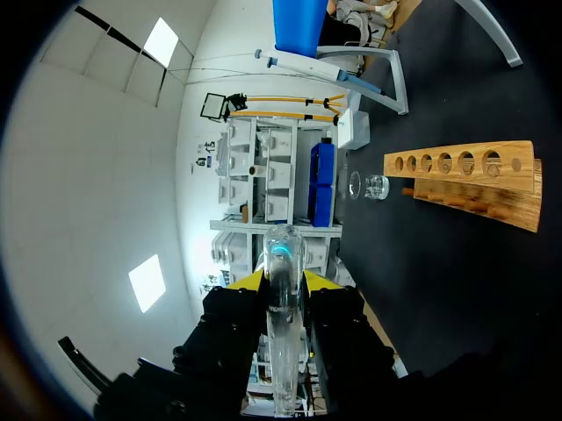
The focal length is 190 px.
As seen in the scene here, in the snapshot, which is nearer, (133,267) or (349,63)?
(133,267)

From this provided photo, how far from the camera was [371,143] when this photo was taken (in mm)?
467

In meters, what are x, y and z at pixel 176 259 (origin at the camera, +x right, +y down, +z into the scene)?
(-1.714, 0.868, 2.502)

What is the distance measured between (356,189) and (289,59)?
1.045 ft

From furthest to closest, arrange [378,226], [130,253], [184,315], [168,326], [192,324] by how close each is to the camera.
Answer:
[192,324], [184,315], [168,326], [130,253], [378,226]

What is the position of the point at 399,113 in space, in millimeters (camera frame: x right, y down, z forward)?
(239, -191, 299)

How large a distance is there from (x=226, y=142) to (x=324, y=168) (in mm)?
1371

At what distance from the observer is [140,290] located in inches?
58.98

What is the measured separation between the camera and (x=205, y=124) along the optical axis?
2.255 metres

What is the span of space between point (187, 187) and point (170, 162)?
1.463 feet

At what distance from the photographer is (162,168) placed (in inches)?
81.63

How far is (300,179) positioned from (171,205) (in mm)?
1900

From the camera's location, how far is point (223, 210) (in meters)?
2.437

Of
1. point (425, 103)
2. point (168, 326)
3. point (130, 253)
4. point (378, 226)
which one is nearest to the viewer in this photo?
point (425, 103)

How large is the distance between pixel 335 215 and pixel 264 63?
2318 mm

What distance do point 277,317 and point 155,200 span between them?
2.474 m

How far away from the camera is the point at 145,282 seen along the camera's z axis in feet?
5.278

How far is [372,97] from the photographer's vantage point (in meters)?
0.287

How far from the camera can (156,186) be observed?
6.500 feet

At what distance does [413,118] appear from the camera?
0.266 m

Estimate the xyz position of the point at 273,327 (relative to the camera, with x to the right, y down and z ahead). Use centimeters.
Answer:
(-1.2, 12.9, 16.4)

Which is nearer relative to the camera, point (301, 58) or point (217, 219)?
point (301, 58)

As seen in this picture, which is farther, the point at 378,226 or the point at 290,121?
the point at 290,121
